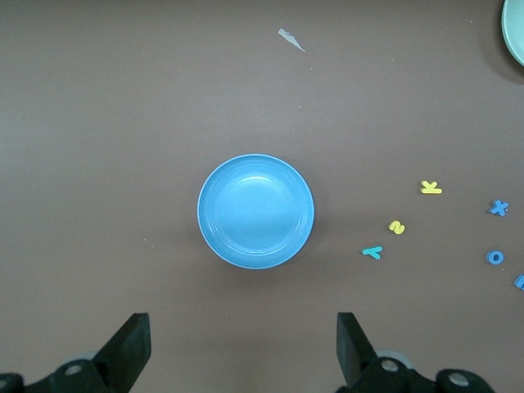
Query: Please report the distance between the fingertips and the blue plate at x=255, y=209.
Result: Approximately 394 millimeters
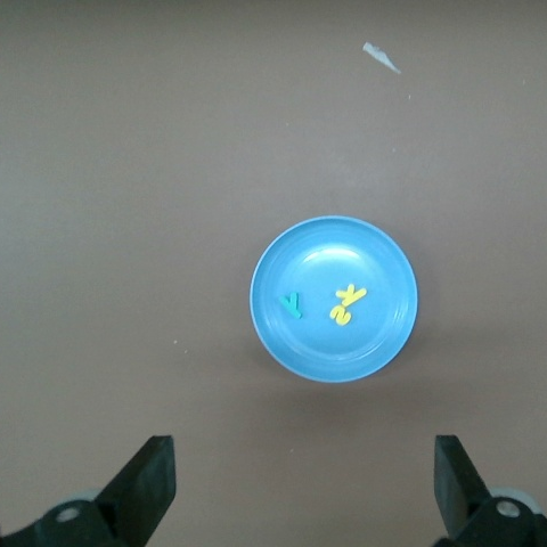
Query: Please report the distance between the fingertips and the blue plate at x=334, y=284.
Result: Approximately 379 millimeters
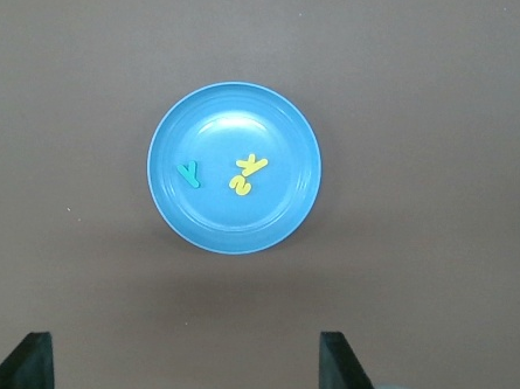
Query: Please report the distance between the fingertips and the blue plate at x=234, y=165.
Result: Approximately 378 millimeters
